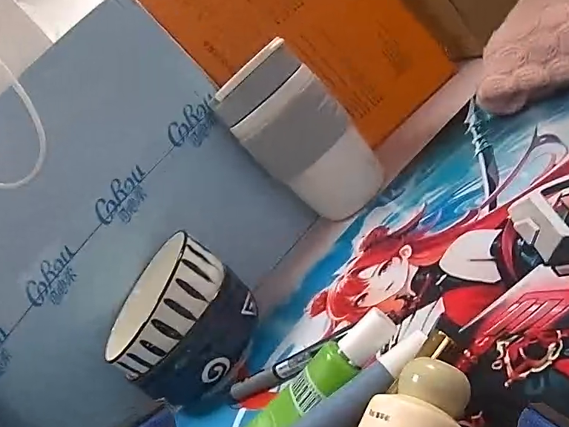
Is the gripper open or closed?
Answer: It can't be clearly seen
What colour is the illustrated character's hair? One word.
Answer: Red
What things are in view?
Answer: There is a patterned bowl, a lidded cup, a blue bag with lettering, an orange box, a green tube, a pen, a cream bottle, a pink fuzzy item and a mat with an anime-style picture.
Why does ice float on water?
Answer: Ice is less dense than liquid water because water expands as it freezes.
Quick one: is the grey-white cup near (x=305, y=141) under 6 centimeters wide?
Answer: no
